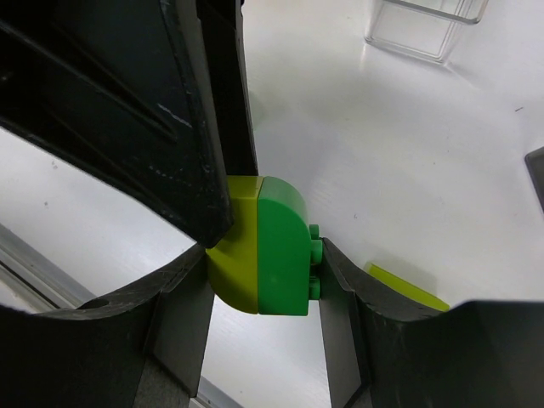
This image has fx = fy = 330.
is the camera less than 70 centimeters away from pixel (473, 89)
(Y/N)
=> Y
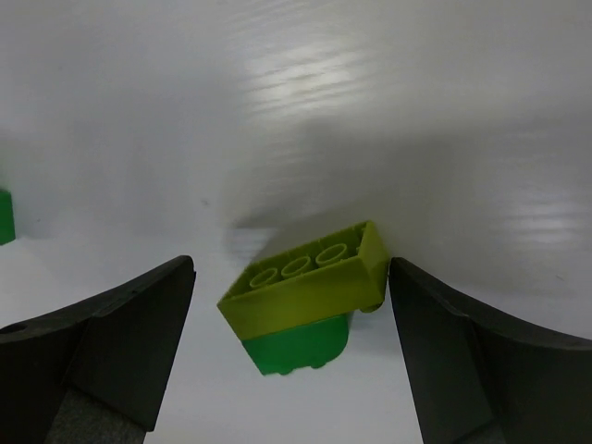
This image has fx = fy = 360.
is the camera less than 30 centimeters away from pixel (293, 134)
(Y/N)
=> Y
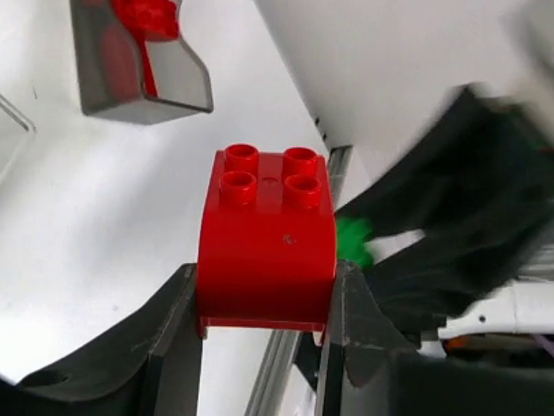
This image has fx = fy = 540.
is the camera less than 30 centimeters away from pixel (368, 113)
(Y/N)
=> N
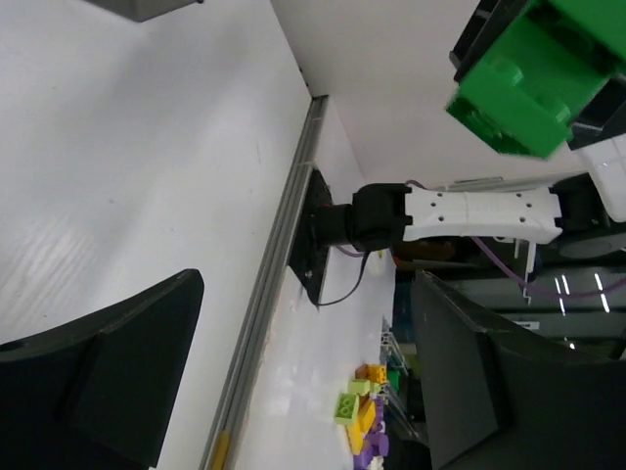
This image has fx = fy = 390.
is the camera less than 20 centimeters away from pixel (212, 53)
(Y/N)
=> N
